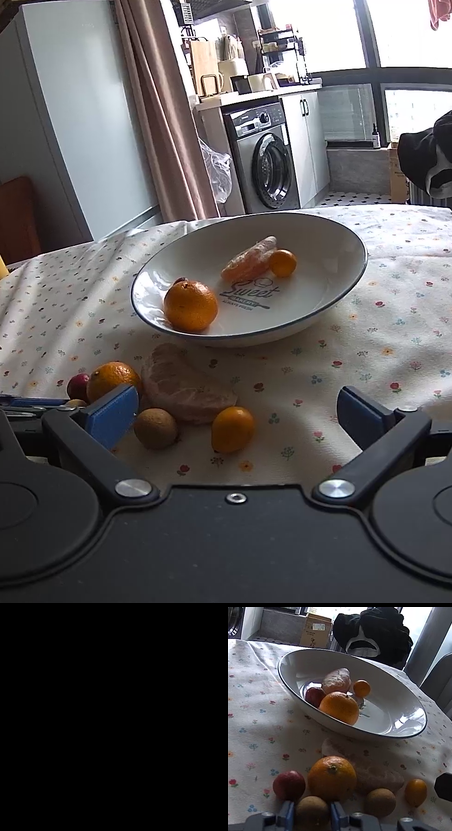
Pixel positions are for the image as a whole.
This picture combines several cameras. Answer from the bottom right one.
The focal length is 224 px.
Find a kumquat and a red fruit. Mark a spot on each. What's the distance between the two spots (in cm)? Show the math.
Kumquat: at (416, 792), depth ≈ 19.6 cm
Red fruit: at (289, 785), depth ≈ 16.1 cm
Difference across the image ≈ 11.7 cm
Depth difference = 19.6 - 16.1 = 3.5 cm
Straight-line distance = sqrt(difference across the image^2 + depth difference^2) = sqrt(11.7^2 + 3.5^2) = 12.2 cm
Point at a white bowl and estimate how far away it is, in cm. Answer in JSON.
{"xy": [403, 719], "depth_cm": 28.7}
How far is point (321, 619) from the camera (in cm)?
205.2
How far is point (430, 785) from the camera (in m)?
0.23
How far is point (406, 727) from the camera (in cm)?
26.5
